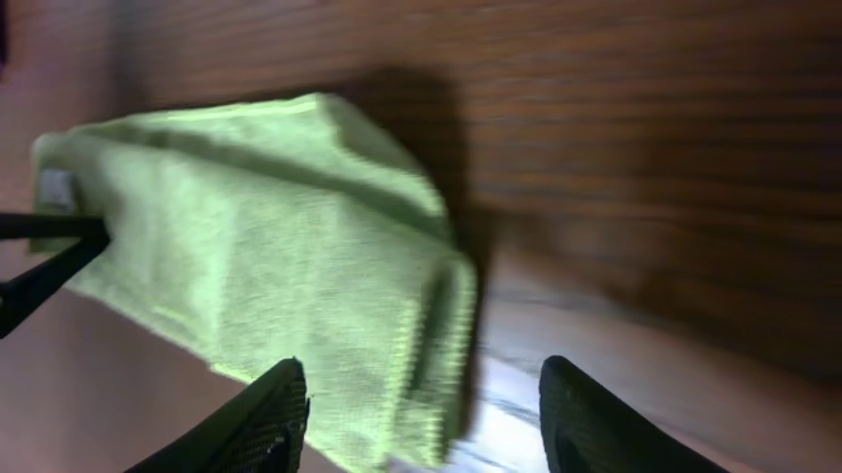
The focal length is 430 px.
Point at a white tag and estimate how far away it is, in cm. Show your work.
Pixel: (57, 178)
Edge pixels: (57, 170), (57, 205)
Span in the image = 205 - 170 = 35 px
Actual span: about 2.2 cm
Distance = focal length * actual span / span in the image = 430 * 2.2 / 35 = 27.0 cm
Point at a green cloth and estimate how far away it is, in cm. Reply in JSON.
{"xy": [279, 258], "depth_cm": 16.2}
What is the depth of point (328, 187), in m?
0.157
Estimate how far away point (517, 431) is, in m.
0.129
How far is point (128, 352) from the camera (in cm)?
27.1
